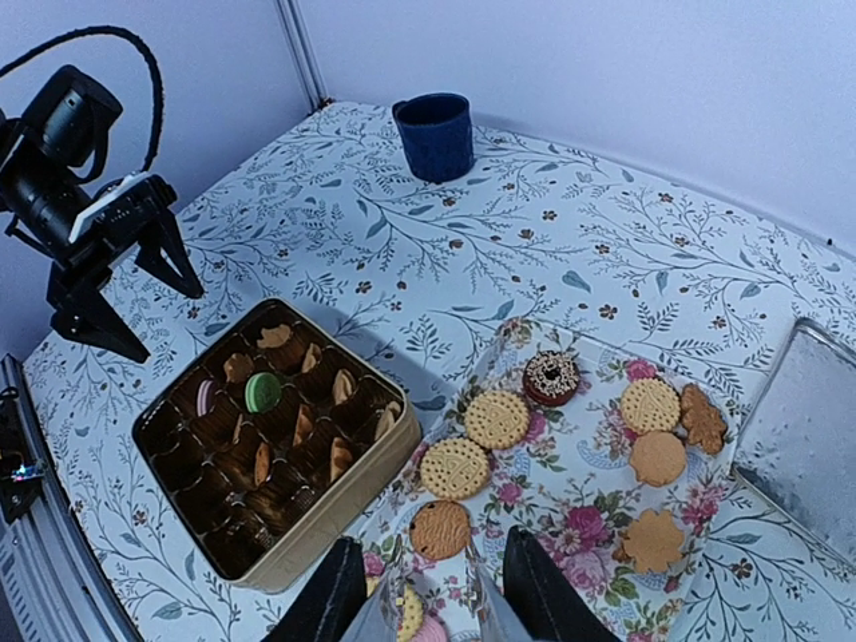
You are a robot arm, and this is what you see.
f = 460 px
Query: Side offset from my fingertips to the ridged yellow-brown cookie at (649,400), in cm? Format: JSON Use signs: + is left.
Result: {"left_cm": -16.4}
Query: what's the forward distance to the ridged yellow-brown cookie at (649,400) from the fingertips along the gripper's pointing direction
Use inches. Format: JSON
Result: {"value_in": 7.5}
